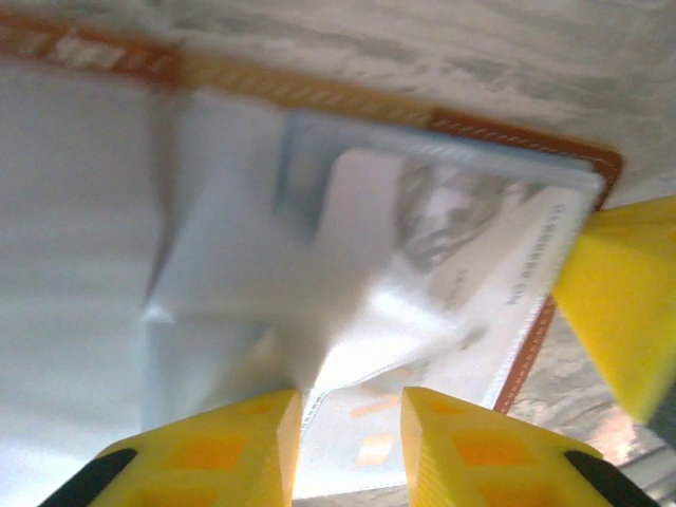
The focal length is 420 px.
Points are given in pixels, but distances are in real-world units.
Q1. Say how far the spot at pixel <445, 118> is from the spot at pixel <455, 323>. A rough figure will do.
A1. 45 mm

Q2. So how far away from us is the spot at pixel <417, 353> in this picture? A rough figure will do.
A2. 97 mm

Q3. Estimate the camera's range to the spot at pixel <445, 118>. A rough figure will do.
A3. 81 mm

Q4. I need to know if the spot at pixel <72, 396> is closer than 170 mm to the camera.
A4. Yep

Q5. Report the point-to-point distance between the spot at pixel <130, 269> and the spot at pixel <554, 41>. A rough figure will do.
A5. 92 mm

